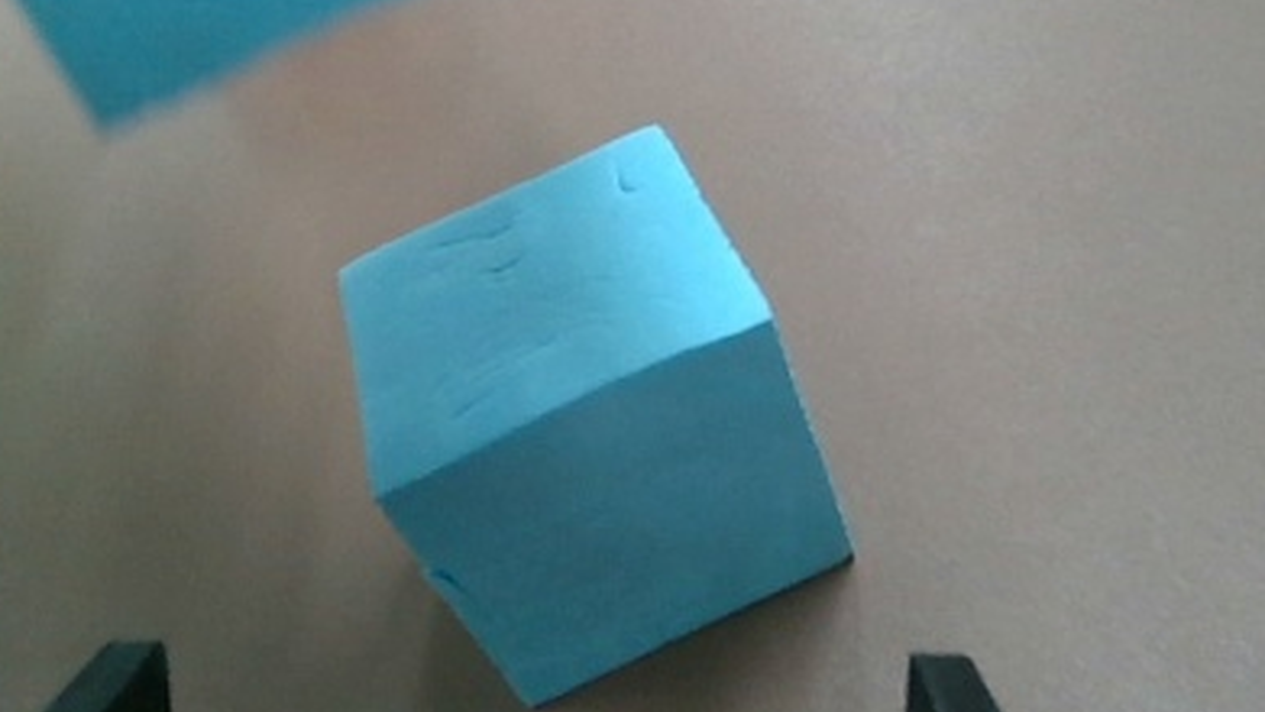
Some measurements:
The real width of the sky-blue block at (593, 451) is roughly 6.1 centimetres.
